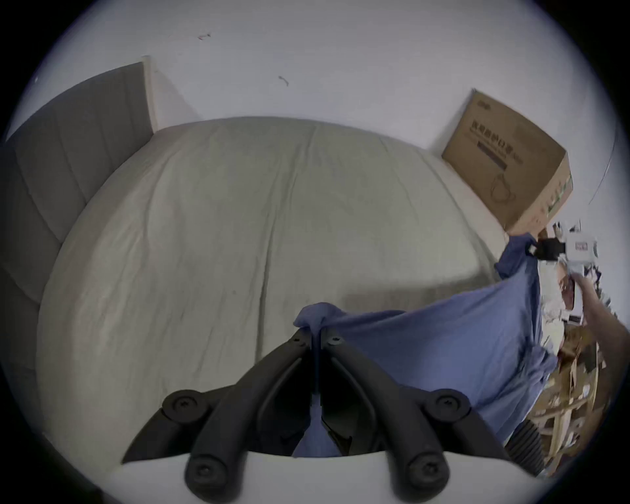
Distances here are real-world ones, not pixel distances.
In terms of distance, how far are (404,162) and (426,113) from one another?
47.1cm

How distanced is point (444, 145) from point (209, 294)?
4.179ft

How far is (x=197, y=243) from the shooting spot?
0.237 m

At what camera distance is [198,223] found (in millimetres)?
258

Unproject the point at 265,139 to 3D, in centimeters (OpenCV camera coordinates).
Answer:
(-14.6, -33.6, 47.5)

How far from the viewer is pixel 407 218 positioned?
361mm

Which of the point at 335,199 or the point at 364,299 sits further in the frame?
the point at 335,199

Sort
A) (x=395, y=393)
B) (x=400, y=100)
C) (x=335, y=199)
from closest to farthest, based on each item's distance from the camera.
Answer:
(x=395, y=393)
(x=335, y=199)
(x=400, y=100)

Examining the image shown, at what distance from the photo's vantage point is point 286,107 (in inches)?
24.48

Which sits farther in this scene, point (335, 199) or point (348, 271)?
point (335, 199)

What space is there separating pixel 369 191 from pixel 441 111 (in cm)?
84.0

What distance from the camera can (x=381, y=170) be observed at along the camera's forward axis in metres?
0.476

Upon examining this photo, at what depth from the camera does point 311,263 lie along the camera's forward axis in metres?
0.254

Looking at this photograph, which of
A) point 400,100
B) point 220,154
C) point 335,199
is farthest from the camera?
point 400,100

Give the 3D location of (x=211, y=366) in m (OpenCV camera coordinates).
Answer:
(-0.112, 0.122, 0.156)

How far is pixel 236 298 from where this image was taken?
207mm

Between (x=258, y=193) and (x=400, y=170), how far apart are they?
0.440 m

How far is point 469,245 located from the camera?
36.7 cm

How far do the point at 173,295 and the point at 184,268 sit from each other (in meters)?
0.040

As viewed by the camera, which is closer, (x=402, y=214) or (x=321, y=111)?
(x=402, y=214)

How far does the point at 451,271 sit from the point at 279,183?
1.249ft

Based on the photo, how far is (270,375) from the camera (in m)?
0.061

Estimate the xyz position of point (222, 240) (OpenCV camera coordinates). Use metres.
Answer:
(-0.134, -0.018, 0.249)
